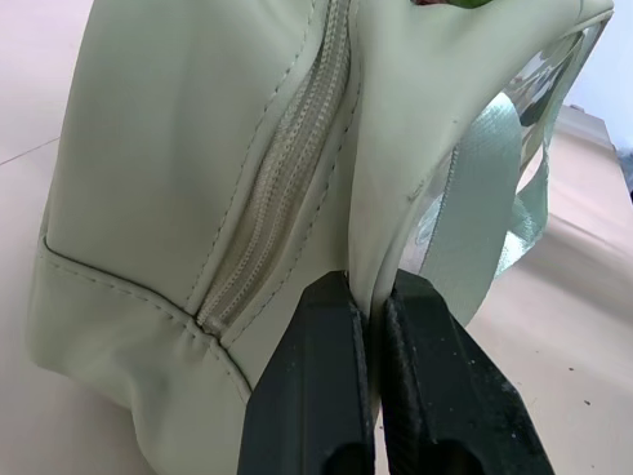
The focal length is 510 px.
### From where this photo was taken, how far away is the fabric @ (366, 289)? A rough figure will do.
0.08 m

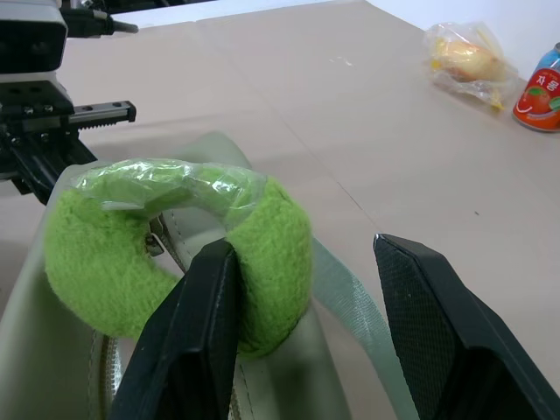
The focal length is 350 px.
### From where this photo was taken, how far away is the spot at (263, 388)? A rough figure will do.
0.09 m

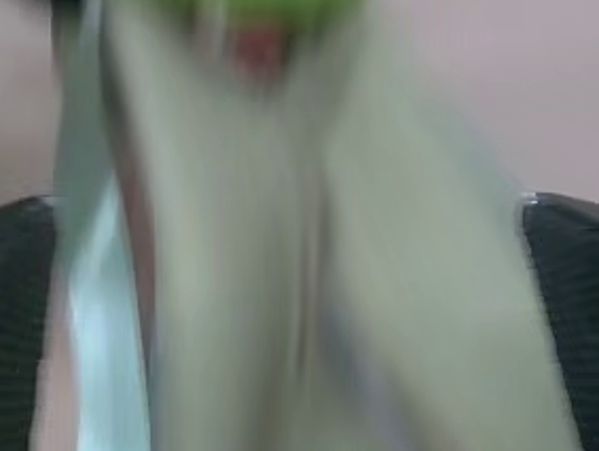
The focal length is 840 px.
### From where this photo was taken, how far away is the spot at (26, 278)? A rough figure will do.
0.09 m

